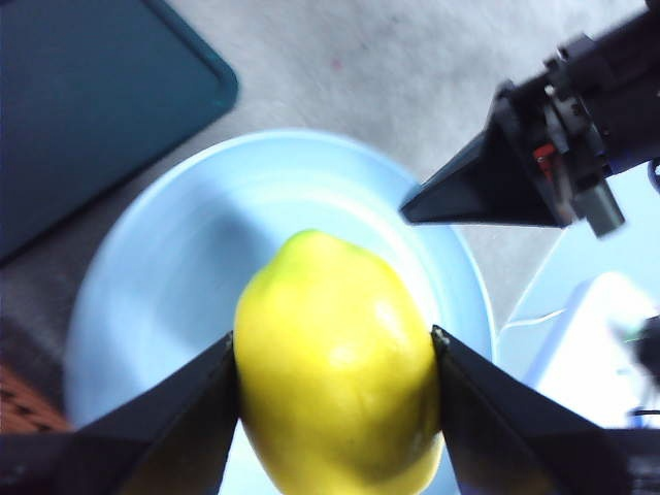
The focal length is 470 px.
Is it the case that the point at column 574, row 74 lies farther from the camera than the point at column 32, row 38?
No.
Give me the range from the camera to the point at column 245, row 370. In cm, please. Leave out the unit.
11.2
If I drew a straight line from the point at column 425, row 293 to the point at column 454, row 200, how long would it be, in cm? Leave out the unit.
11.8
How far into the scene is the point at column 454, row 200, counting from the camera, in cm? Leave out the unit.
24.2
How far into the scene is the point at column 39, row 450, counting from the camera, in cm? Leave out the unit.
5.4
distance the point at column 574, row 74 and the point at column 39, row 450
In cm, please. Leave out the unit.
21.0
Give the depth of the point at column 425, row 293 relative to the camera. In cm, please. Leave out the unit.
34.4
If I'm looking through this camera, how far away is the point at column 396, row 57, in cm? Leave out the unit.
43.5
